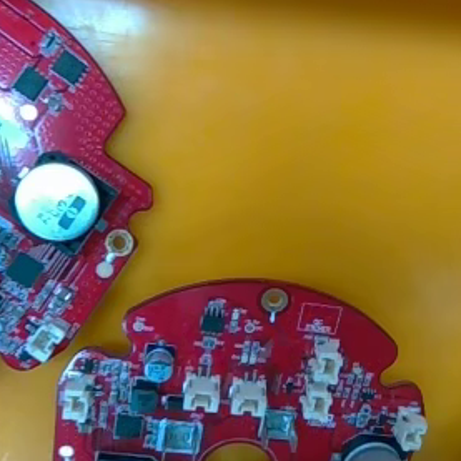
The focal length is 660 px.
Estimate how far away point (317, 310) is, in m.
0.15
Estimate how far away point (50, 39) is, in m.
0.14
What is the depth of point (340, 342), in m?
0.16
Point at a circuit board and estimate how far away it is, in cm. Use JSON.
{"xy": [44, 218], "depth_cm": 12.9}
